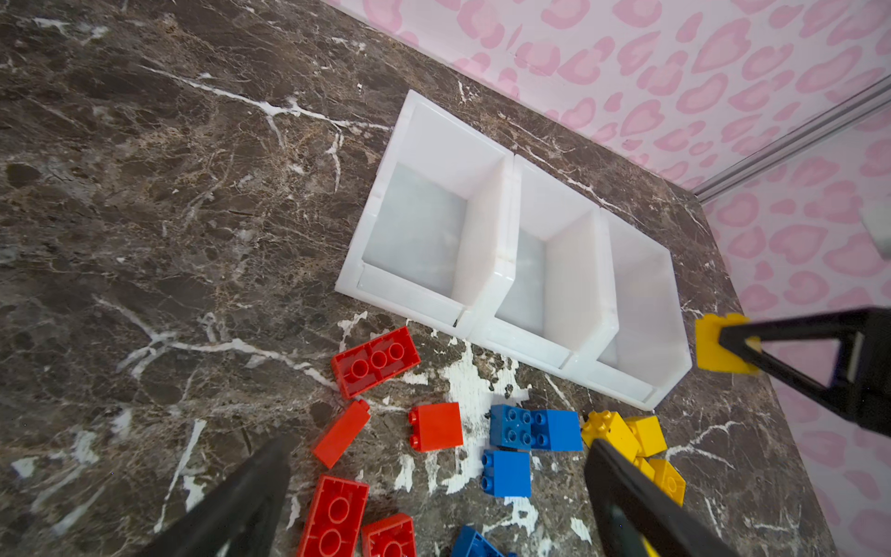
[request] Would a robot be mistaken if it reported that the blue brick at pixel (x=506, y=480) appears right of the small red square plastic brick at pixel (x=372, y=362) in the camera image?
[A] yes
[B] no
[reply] [B] no
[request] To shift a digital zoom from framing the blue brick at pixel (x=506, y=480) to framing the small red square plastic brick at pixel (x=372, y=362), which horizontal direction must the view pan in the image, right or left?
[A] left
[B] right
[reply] [A] left
